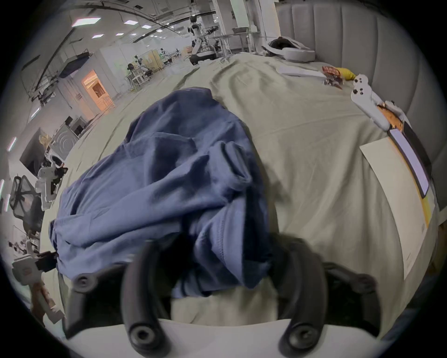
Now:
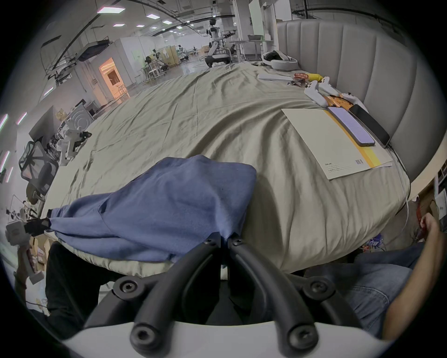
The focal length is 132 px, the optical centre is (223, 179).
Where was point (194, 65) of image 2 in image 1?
[178, 66]
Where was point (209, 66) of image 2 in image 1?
[195, 65]
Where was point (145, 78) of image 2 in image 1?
[130, 86]
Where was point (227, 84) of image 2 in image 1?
[237, 83]
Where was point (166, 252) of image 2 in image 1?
out of view
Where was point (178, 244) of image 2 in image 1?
out of view
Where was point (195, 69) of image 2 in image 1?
[180, 70]
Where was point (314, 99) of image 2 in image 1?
[371, 115]
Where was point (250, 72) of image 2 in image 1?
[260, 64]
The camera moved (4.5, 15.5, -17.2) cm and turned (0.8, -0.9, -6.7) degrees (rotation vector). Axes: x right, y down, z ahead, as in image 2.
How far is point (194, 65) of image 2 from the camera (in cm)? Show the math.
Same point in image 1: (178, 66)
Lens distortion: too large to triangulate
Depth ≈ 377.9 cm
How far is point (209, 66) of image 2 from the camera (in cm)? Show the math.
Same point in image 1: (195, 65)
Lens distortion: too large to triangulate
Depth ≈ 288.7 cm
